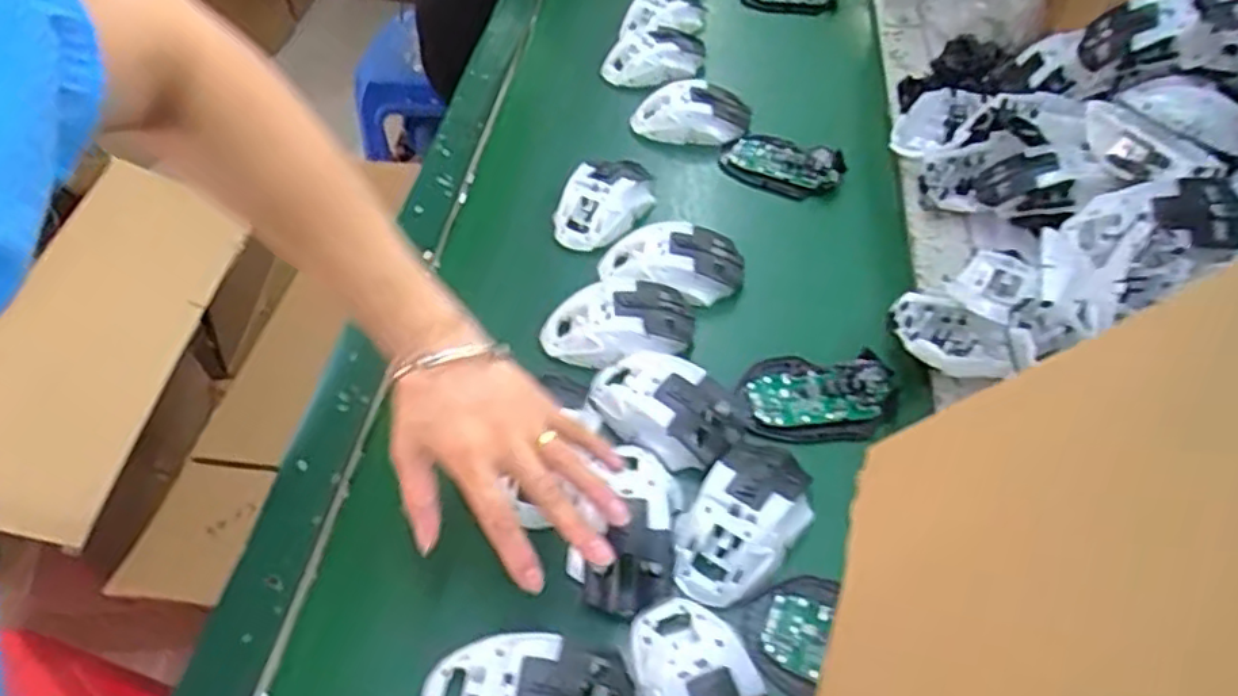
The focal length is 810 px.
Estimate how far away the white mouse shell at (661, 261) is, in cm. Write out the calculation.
Opposite edges: (608, 248), (741, 287)
True span ≈ 11.4 cm
Span in pixels = √((741 − 608)² + (287 − 248)²) = 139 px
Depth = focal length × true span / span in pixels = 810 × 11.4 / 139 = 66.4 cm
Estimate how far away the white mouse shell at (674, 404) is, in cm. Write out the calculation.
Opposite edges: (612, 364), (712, 464)
True span ≈ 10.0 cm
Span in pixels = √((712 − 612)² + (464 − 364)²) = 141 px
Depth = focal length × true span / span in pixels = 810 × 10.0 / 141 = 57.4 cm
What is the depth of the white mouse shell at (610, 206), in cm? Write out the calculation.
Opposite edges: (557, 205), (654, 205)
True span ≈ 8.8 cm
Span in pixels = 654 − 557 = 97 px
Depth = focal length × true span / span in pixels = 810 × 8.8 / 97 = 73.5 cm
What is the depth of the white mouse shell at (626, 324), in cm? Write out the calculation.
Opposite edges: (539, 340), (693, 311)
True span ≈ 12.1 cm
Span in pixels = √((693 − 539)² + (340 − 311)²) = 157 px
Depth = focal length × true span / span in pixels = 810 × 12.1 / 157 = 62.4 cm
